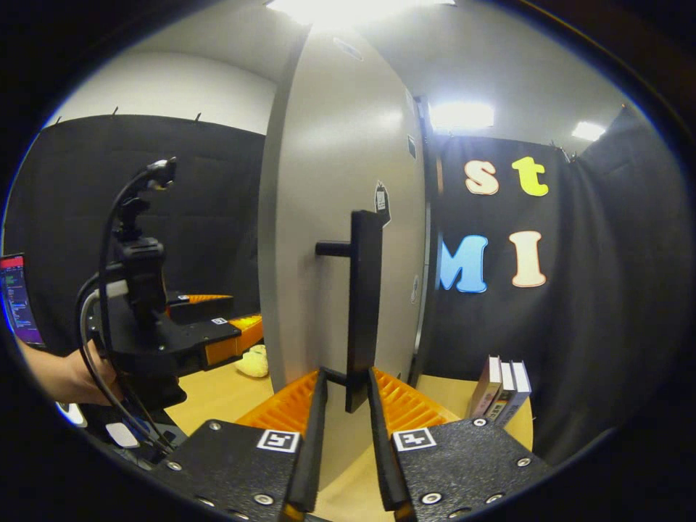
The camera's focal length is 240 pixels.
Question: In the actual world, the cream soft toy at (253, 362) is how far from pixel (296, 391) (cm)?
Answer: Roughly 62.3 cm.

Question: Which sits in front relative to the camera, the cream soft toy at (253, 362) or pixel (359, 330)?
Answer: It's pixel (359, 330).

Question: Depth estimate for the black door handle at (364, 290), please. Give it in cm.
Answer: Estimated at 12.6 cm.

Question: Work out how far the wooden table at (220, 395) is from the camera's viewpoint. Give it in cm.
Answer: I'd estimate 53.8 cm.

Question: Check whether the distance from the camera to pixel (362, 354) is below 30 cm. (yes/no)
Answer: Yes.

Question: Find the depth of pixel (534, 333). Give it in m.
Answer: The depth is 0.683 m.

